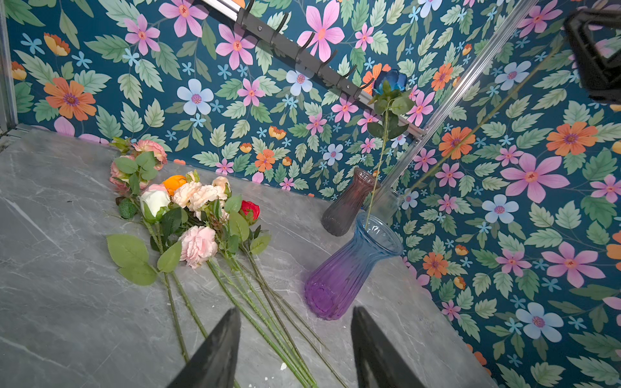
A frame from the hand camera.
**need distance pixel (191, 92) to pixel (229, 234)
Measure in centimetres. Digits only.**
38

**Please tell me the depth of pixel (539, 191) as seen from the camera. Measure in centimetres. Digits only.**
63

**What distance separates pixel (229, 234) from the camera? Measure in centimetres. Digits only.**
45

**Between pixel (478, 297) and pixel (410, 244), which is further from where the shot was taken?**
pixel (410, 244)

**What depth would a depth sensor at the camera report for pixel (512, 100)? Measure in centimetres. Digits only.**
71

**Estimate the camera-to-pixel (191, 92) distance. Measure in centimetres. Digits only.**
58

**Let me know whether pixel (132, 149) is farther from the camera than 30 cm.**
Yes

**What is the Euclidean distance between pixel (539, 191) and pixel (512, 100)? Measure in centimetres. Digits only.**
29

